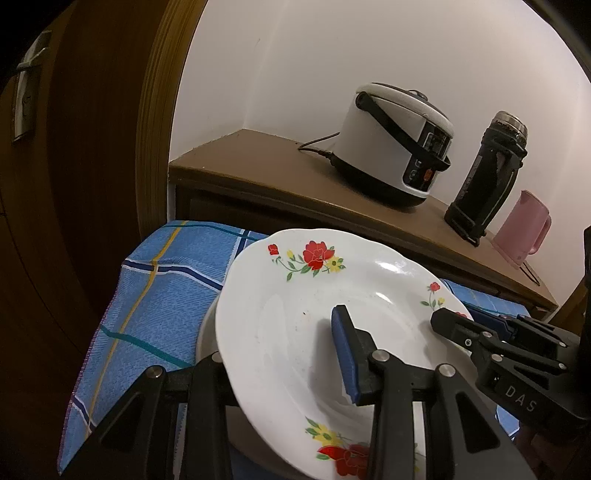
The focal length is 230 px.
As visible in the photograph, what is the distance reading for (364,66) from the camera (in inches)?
17.93

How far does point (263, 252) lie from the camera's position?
12.8cm

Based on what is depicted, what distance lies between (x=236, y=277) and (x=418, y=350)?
130 millimetres

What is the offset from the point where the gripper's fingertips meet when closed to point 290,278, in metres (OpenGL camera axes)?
(-0.004, 0.020, -0.008)

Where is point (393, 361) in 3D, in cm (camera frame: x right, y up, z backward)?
(3.7, -4.1, -7.4)

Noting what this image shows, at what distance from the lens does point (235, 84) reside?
0.36 m

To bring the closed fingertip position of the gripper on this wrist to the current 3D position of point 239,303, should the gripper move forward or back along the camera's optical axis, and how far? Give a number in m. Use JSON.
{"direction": "back", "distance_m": 0.038}

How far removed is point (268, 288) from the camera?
0.12 metres

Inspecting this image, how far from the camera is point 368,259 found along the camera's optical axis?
17.1 cm

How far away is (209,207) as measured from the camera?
29.9cm

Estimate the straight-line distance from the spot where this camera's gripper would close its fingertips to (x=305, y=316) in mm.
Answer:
6

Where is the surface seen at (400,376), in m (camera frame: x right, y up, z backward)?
(0.036, -0.042, -0.065)

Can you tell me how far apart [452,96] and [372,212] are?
60.1cm

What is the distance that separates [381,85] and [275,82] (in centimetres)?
36.0

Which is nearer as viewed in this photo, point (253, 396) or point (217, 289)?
point (253, 396)

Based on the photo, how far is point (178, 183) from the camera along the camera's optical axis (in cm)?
27.0

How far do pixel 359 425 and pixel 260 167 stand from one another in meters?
0.34

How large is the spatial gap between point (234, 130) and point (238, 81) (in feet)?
0.50

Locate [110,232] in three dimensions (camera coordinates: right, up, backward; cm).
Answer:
(-24.5, 2.9, -22.2)

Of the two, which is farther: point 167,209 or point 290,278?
point 167,209

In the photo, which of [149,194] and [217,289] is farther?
[149,194]

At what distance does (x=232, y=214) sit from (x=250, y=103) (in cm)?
44.0

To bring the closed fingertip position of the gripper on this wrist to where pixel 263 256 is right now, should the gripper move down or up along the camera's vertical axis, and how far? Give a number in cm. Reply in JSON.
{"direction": "up", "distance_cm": 3.3}

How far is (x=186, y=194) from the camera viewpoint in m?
0.29

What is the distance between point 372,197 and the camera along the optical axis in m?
0.38

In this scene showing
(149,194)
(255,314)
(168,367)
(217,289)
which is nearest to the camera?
(255,314)

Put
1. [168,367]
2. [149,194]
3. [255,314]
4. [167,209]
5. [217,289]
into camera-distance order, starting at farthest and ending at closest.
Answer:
[167,209] → [149,194] → [217,289] → [168,367] → [255,314]
